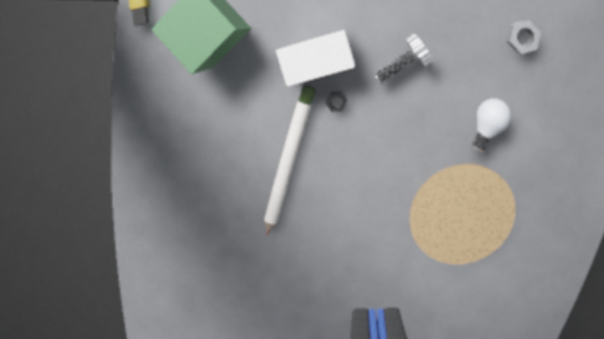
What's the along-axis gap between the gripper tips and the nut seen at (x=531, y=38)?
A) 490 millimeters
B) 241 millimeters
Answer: B
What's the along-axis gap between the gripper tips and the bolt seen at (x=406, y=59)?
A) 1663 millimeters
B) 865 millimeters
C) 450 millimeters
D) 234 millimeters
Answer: D
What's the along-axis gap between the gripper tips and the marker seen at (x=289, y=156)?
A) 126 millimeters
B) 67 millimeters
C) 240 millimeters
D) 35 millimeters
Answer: C
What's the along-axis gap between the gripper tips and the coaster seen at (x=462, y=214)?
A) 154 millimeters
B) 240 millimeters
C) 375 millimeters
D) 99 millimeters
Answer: B
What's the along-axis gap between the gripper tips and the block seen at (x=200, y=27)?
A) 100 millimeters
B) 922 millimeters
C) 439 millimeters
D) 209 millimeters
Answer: D
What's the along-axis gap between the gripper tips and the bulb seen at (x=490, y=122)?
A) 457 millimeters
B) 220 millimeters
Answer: B
